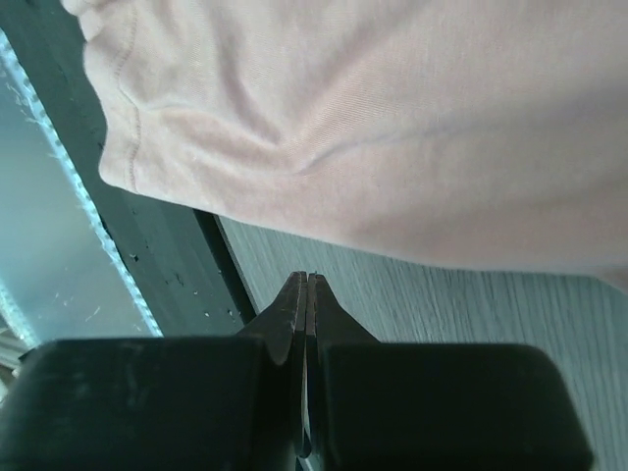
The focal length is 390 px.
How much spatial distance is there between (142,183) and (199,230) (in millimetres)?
43

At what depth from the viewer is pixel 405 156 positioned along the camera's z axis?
0.489 feet

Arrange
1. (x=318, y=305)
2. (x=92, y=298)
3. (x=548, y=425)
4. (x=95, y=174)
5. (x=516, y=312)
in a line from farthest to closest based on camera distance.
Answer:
(x=92, y=298) → (x=95, y=174) → (x=516, y=312) → (x=318, y=305) → (x=548, y=425)

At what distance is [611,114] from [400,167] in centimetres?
6.8

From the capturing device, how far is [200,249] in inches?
9.72

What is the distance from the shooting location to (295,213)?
0.189m

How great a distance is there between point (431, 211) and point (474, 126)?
37 mm

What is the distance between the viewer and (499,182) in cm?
13.4

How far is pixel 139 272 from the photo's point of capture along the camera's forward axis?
0.299 metres

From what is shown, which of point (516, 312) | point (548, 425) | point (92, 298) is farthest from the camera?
point (92, 298)

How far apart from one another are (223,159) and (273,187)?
3.0cm

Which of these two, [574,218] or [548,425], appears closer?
[548,425]

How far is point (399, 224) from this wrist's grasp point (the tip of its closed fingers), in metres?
0.046

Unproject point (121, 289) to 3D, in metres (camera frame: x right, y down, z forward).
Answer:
(-0.168, 0.048, 0.331)

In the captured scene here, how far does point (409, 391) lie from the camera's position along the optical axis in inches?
1.27

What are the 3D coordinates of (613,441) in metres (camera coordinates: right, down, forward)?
(0.122, 0.084, 0.156)

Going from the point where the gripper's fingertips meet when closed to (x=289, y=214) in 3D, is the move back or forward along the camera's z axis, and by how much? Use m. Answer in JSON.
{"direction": "forward", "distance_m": 0.041}

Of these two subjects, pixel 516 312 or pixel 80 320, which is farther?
pixel 80 320

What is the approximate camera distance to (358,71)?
0.142 metres

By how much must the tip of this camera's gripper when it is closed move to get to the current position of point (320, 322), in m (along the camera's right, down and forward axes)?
(0.004, 0.003, -0.056)

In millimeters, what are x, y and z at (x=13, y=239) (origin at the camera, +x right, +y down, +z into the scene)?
(-336, 5, 422)

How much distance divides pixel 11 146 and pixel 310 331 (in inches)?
14.18

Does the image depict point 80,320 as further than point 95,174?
Yes

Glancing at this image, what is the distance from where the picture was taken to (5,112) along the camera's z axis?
30.0 centimetres

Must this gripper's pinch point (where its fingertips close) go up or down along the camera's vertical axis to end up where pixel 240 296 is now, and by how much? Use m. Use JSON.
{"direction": "down", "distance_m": 0.022}

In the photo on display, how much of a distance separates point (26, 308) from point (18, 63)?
1.269 feet

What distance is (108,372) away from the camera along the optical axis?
33mm
